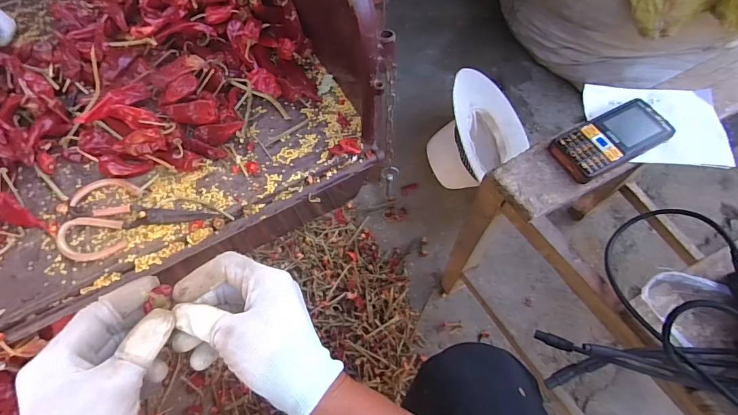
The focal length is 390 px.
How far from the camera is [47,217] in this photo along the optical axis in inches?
18.15

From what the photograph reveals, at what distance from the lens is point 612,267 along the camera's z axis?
810 millimetres

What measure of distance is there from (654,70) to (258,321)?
1.016 m

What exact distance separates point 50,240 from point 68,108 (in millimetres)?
185

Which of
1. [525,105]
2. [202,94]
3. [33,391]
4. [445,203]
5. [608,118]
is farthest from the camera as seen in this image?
[525,105]

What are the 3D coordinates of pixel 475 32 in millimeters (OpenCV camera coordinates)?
(299, -502, 1122)

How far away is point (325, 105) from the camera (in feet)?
1.767

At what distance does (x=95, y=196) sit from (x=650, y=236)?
3.194 ft

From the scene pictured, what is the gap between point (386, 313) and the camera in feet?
2.466

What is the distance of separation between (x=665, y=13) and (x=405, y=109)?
549mm

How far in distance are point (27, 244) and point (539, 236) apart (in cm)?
59.1

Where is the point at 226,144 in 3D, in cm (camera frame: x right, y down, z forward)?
(-19.1, -8.5, 50.7)

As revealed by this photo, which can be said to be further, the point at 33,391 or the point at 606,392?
the point at 606,392

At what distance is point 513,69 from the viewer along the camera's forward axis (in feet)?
3.534

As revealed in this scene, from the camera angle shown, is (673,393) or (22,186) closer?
(673,393)

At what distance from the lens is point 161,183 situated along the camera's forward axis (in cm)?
48.4

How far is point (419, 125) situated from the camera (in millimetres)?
1003

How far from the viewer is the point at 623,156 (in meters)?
0.425

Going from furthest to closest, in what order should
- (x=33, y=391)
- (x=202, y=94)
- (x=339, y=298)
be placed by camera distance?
1. (x=339, y=298)
2. (x=202, y=94)
3. (x=33, y=391)

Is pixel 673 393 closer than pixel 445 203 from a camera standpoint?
Yes

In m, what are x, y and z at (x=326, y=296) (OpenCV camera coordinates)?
(-0.080, 0.162, 0.719)

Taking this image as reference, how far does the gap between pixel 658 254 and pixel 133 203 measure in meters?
0.930

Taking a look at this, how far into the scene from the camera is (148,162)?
488 millimetres
